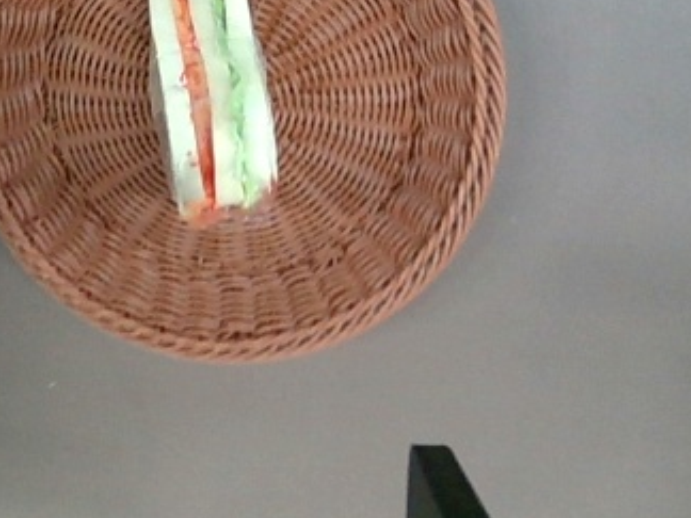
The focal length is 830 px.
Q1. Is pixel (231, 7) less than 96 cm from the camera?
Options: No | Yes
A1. Yes

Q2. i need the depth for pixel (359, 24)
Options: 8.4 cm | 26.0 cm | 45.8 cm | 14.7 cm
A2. 45.8 cm

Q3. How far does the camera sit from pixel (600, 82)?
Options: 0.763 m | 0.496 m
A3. 0.496 m

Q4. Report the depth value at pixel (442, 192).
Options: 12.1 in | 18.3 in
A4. 18.3 in

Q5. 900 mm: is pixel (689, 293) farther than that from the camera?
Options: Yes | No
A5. No

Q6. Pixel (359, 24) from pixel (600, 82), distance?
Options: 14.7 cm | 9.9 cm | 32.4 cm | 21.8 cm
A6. 14.7 cm

